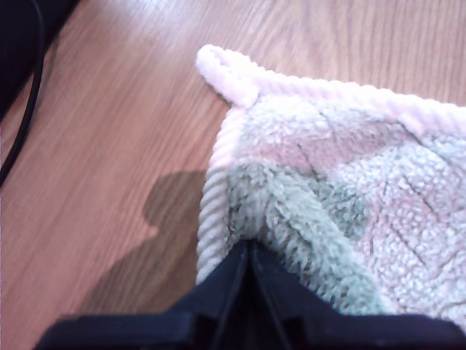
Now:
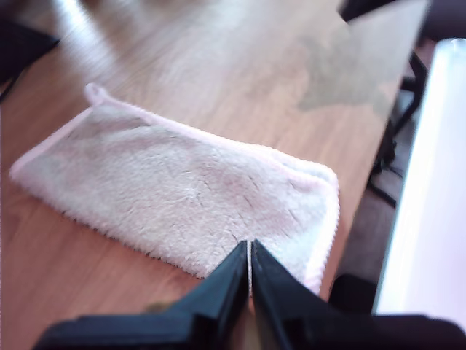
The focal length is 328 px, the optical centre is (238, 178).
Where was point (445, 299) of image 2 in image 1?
out of view
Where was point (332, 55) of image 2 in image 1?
out of view
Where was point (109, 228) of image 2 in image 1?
out of view
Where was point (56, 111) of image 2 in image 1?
[138, 141]
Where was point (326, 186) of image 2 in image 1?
out of view
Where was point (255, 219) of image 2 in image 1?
out of view
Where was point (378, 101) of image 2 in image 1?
out of view
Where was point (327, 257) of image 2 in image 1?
out of view
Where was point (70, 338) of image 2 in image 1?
on the gripper
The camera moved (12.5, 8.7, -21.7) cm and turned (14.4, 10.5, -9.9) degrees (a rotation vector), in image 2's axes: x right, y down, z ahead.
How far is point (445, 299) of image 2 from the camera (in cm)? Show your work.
Same point in image 1: out of view, so can't triangulate
Estimated depth ≈ 23.9 cm
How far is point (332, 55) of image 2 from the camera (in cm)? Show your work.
Same point in image 1: out of view, so can't triangulate
Estimated depth ≈ 42.1 cm
